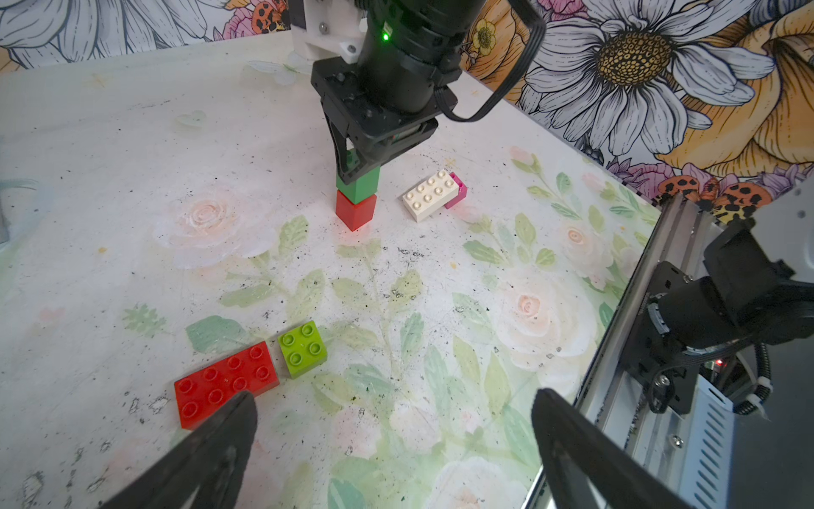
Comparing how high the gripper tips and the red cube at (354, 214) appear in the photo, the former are lower.
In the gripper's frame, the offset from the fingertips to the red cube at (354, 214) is 1.8 inches left, 0.9 inches down and 8.8 inches forward.
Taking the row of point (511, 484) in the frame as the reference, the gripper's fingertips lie above it.
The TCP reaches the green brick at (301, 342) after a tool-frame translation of 3.1 inches left, 3.2 inches down and 4.4 inches forward.
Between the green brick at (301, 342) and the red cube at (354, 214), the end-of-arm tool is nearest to the green brick.
